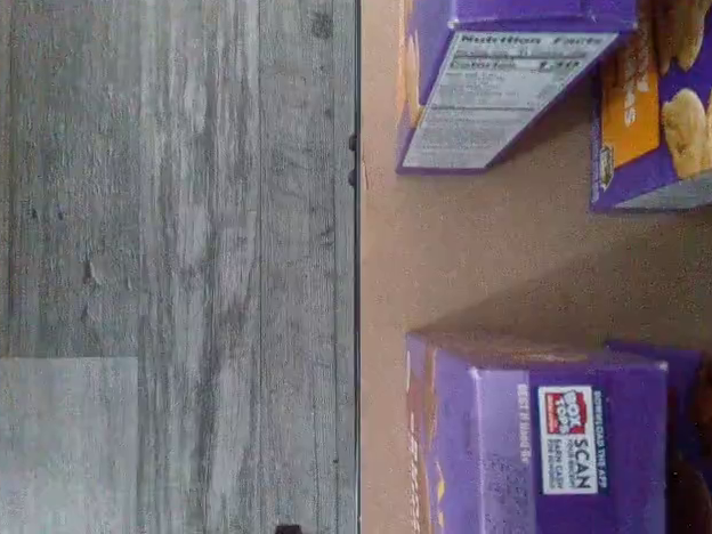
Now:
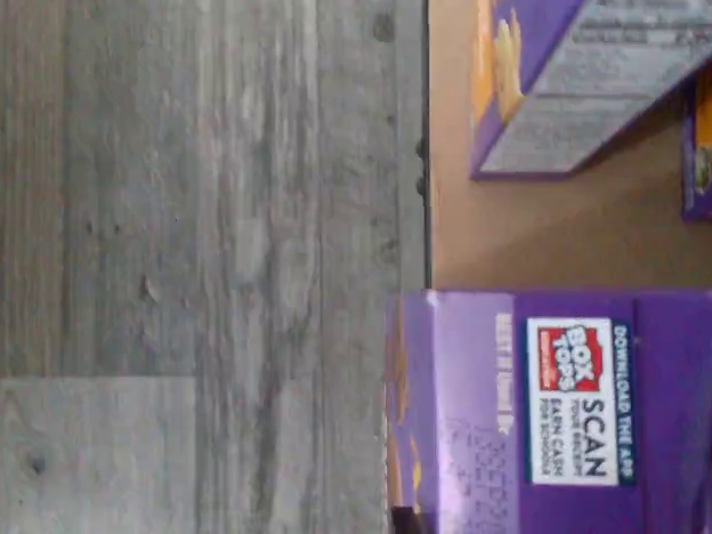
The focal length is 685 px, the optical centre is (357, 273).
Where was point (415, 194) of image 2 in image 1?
[348, 185]
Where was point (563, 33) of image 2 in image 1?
[442, 61]
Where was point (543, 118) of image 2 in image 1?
[446, 125]
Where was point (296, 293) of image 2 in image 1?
[235, 278]
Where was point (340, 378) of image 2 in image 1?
[277, 357]
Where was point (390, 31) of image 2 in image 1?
[329, 28]
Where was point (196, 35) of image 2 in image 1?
[140, 27]
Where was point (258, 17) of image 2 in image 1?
[200, 11]
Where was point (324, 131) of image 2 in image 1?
[264, 123]
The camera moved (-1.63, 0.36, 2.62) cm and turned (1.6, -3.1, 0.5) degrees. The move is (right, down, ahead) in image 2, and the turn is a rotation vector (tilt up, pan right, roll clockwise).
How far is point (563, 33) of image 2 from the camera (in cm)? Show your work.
Same point in image 1: (442, 61)
Lens distortion: small
Without the rotation = (442, 61) rotated by (-1.6, 3.1, -0.5) degrees = (477, 79)
Shift in x = 477 - 563 = -86 px
Pixels from centre = 477 - 357 = 120 px
Depth = (focal length · move right - pixels from centre · move ahead) / shift = (685 · (-1.63) - 120 · 2.62) / (-86) = (-1116.55 - 314.4) / (-86) = -1430.95 / (-86) = 16.6 cm
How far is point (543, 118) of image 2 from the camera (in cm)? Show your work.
Same point in image 1: (446, 125)
Lens distortion: small
Without the rotation = (446, 125) rotated by (-1.6, 3.1, -0.5) degrees = (482, 143)
Shift in x = 482 - 543 = -61 px
Pixels from centre = 482 - 357 = 125 px
Depth = (focal length · move right - pixels from centre · move ahead) / shift = (685 · (-1.63) - 125 · 2.62) / (-61) = (-1116.55 - 327.5) / (-61) = -1444.05 / (-61) = 23.7 cm
